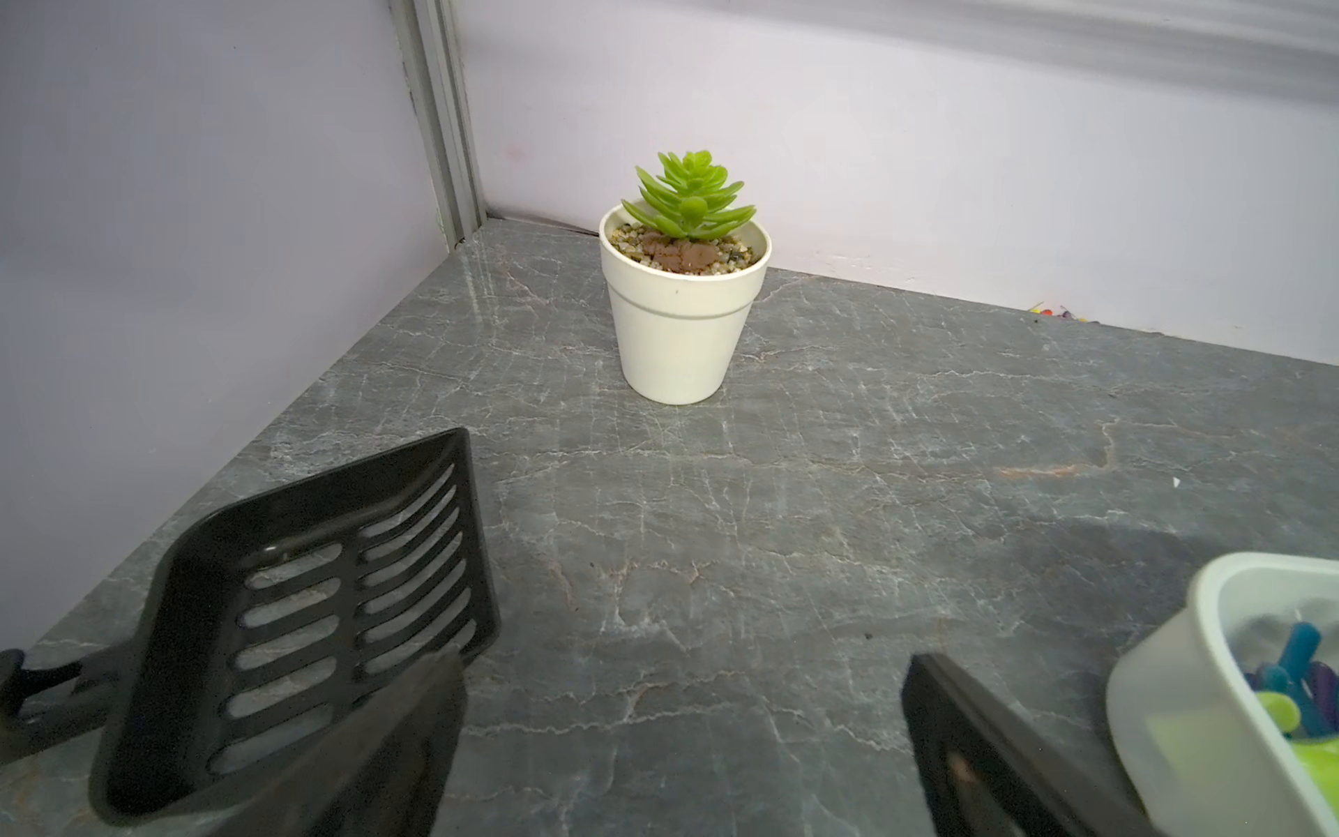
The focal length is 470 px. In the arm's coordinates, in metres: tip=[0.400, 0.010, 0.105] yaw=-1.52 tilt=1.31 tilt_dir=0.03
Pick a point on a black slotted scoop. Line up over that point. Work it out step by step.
Black slotted scoop: at (311, 623)
Where the gripper would land: (650, 796)
Offset right in the image ~ -0.133 m
Offset up in the image ~ 0.047 m
Image right, in the arm's axes = (cos(yaw), sin(yaw)) = (cos(-1.52), sin(-1.52)) = (0.051, -0.999)
Image up, in the arm's axes = (-sin(yaw), cos(yaw)) = (0.999, 0.051)
Move = offset right * image right + offset up * image up = -0.133 * (0.051, -0.999) + 0.047 * (0.999, 0.051) = (0.040, 0.135) m
Target = tip + move = (0.400, 0.010) + (0.040, 0.135) = (0.440, 0.145) m
Length of the move = sqrt(0.040**2 + 0.135**2) = 0.141 m
Lined up already (within 0.02 m)? 0.141 >= 0.02, so no
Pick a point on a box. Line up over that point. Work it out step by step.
Box: at (1159, 697)
Where the gripper would land: (650, 796)
Offset right in the image ~ 0.168 m
Offset up in the image ~ 0.020 m
Image right, in the arm's axes = (cos(yaw), sin(yaw)) = (cos(-1.52), sin(-1.52)) = (0.051, -0.999)
Image up, in the arm's axes = (-sin(yaw), cos(yaw)) = (0.999, 0.051)
Move = offset right * image right + offset up * image up = 0.168 * (0.051, -0.999) + 0.020 * (0.999, 0.051) = (0.029, -0.167) m
Target = tip + move = (0.400, 0.010) + (0.029, -0.167) = (0.429, -0.157) m
Length of the move = sqrt(0.029**2 + (-0.167)**2) = 0.169 m
Lined up already (within 0.02 m)? 0.169 >= 0.02, so no
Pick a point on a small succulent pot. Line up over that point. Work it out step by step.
Small succulent pot: at (682, 325)
Where the gripper would land: (650, 796)
Offset right in the image ~ 0.007 m
Offset up in the image ~ 0.172 m
Image right, in the arm's axes = (cos(yaw), sin(yaw)) = (cos(-1.52), sin(-1.52)) = (0.051, -0.999)
Image up, in the arm's axes = (-sin(yaw), cos(yaw)) = (0.999, 0.051)
Move = offset right * image right + offset up * image up = 0.007 * (0.051, -0.999) + 0.172 * (0.999, 0.051) = (0.172, 0.002) m
Target = tip + move = (0.400, 0.010) + (0.172, 0.002) = (0.572, 0.012) m
Length of the move = sqrt(0.172**2 + 0.002**2) = 0.172 m
Lined up already (within 0.02 m)? 0.172 >= 0.02, so no
